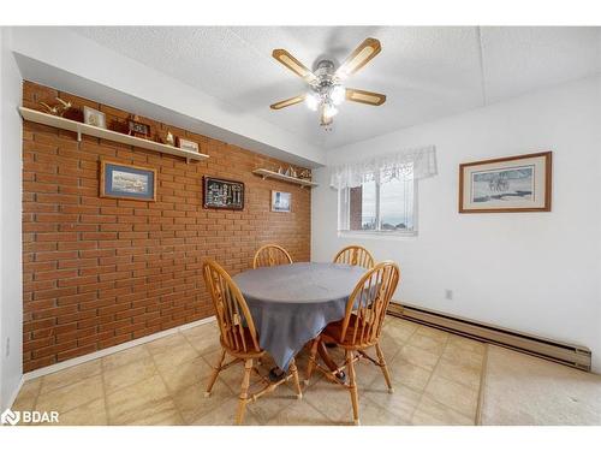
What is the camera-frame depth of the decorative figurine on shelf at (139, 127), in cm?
190.4
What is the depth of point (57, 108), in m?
1.558
